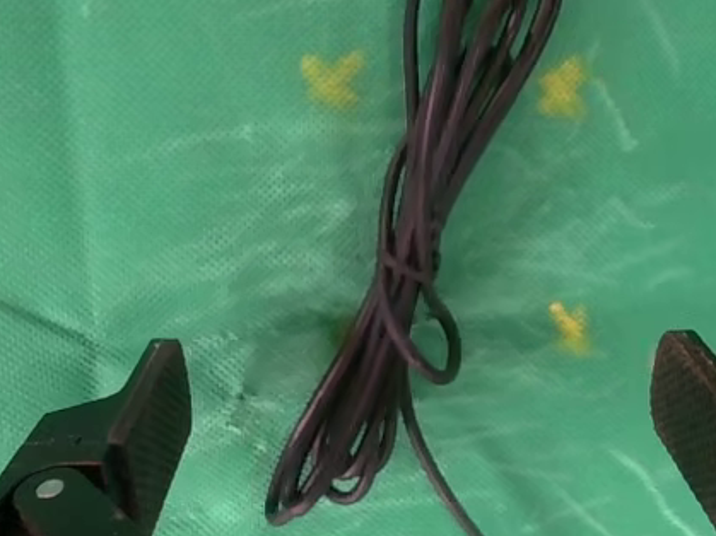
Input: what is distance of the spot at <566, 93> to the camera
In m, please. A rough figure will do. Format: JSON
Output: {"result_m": 0.16}
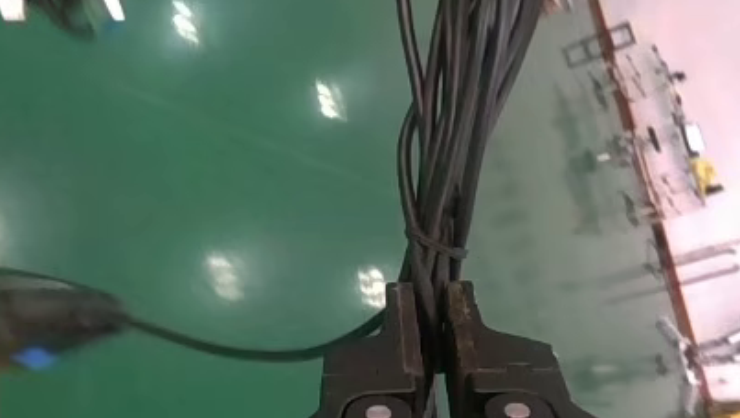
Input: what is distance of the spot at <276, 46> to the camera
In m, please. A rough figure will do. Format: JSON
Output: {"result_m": 1.15}
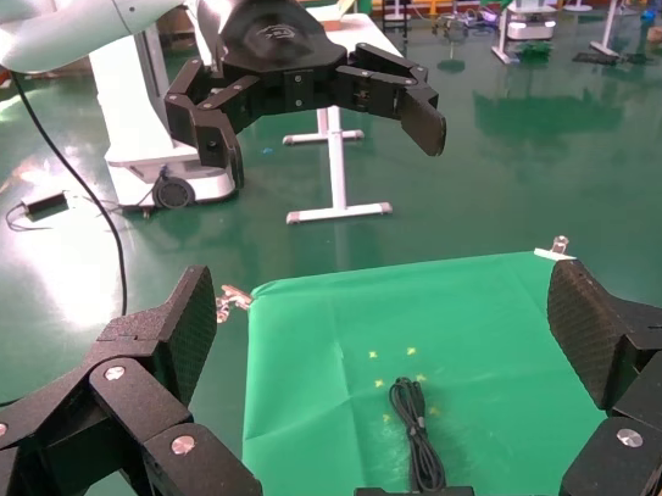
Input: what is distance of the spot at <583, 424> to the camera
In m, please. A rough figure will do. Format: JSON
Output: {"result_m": 0.67}
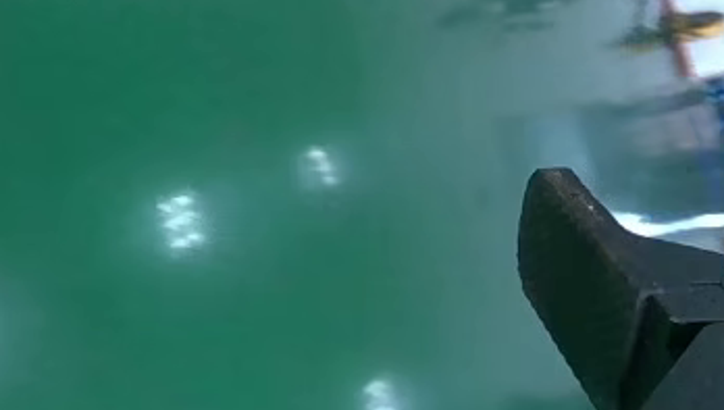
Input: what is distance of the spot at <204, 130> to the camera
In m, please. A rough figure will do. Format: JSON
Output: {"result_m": 0.78}
